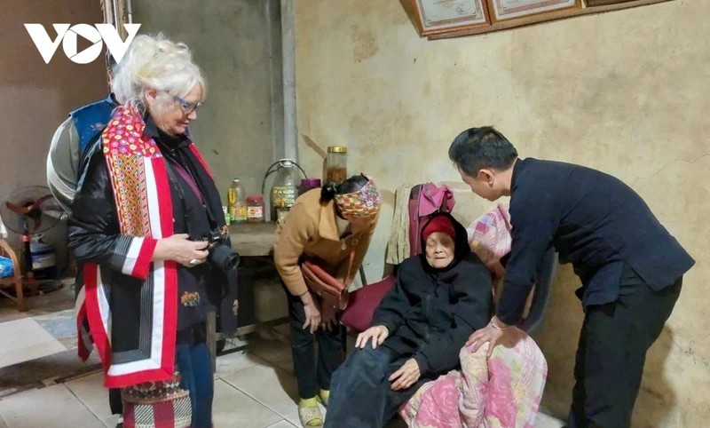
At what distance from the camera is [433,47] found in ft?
7.57

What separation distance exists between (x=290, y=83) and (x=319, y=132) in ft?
1.17

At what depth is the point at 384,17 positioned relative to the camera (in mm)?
2477

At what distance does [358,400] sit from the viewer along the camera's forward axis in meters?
1.60

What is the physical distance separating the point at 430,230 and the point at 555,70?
0.75 m

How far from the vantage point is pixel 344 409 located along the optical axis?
1600 mm

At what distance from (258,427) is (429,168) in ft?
4.30

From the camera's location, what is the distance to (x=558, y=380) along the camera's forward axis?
2078mm

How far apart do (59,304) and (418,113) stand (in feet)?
9.14

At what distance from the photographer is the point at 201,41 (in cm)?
268

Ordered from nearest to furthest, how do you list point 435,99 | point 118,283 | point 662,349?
point 118,283, point 662,349, point 435,99

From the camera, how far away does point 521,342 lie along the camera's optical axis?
1599 mm

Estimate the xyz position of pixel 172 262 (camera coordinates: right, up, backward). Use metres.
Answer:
(-0.48, -0.13, -1.39)

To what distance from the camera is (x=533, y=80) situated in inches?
78.6

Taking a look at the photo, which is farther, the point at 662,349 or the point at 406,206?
the point at 406,206

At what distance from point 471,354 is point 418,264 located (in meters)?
0.42

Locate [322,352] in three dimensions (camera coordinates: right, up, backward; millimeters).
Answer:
(-133, -566, -2166)

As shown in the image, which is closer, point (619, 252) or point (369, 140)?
point (619, 252)

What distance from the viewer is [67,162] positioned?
144cm

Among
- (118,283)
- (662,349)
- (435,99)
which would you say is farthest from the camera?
(435,99)

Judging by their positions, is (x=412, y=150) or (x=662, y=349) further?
(x=412, y=150)

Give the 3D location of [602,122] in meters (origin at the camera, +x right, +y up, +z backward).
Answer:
(0.86, 0.32, -1.84)

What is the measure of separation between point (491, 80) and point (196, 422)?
164 cm
